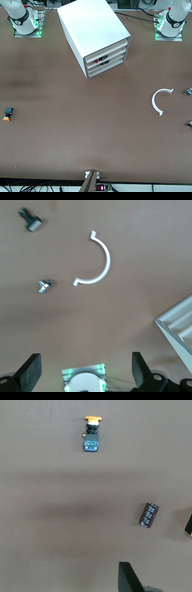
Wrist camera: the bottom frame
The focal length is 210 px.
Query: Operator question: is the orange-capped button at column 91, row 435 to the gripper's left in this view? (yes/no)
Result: no
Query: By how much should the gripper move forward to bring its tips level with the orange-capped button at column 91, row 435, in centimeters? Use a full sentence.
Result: Ignoring sideways offset, the orange-capped button at column 91, row 435 is ahead of the fingertips along the tool axis by 35 cm.
